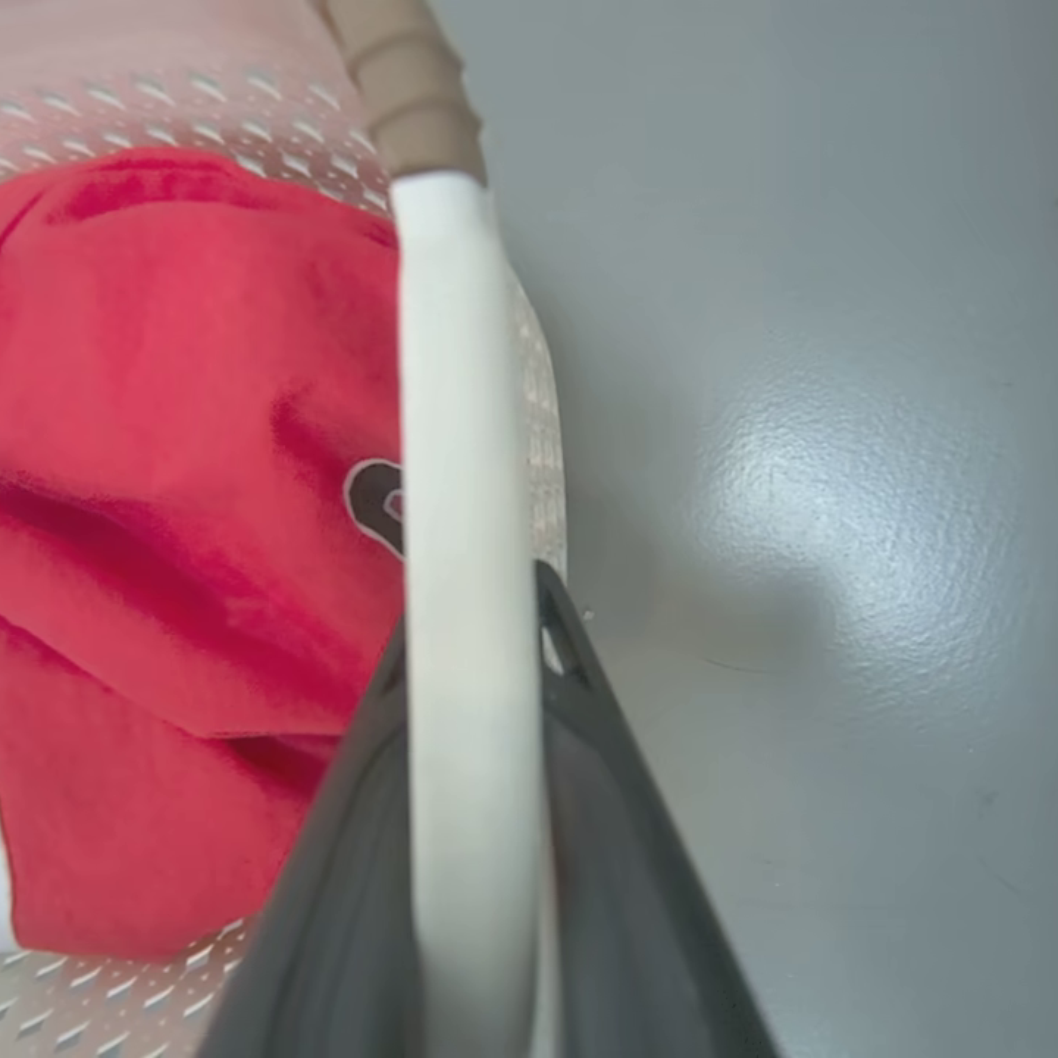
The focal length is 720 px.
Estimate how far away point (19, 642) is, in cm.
16.2
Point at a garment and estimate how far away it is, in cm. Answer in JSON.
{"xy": [140, 619], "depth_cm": 14.9}
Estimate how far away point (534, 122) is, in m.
0.205
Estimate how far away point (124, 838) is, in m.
0.164
